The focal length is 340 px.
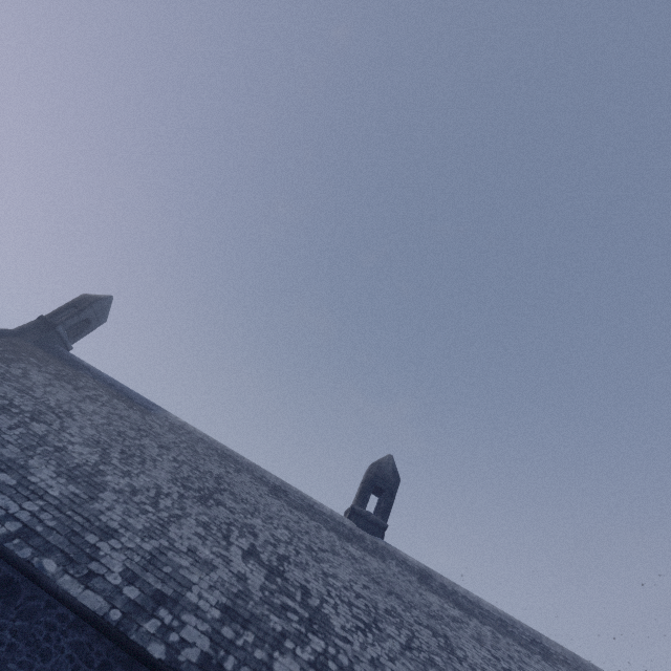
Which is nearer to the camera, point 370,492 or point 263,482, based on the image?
point 263,482

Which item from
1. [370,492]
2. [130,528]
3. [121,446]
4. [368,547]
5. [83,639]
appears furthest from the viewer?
[370,492]

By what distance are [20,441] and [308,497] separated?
10.7 metres

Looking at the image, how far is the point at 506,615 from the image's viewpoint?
13922 mm

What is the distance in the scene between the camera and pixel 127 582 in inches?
309

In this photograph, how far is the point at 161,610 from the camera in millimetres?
7609

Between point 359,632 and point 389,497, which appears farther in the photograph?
point 389,497

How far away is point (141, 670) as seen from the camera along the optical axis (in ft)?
21.9

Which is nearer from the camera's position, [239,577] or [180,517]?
[239,577]

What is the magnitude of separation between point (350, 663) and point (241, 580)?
11.4 feet

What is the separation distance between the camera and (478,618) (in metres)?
13.3

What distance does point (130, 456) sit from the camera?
12.1 m

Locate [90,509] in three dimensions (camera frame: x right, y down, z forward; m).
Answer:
(-6.76, 4.79, 9.26)

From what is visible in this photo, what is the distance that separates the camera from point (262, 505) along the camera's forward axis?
13352 mm

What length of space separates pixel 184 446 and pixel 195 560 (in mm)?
6216

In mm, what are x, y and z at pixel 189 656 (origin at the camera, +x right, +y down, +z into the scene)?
(-3046, 6693, 6988)

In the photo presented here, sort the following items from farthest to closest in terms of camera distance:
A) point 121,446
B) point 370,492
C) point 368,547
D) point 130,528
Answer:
1. point 370,492
2. point 368,547
3. point 121,446
4. point 130,528

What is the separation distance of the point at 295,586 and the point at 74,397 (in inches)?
452

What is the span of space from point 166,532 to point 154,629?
2.81 meters

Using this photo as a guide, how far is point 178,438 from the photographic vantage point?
15.0 meters

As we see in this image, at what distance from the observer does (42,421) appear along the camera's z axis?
11656mm

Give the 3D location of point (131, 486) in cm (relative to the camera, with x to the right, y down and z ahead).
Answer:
(-652, 485, 1073)

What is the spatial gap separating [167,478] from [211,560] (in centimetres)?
372
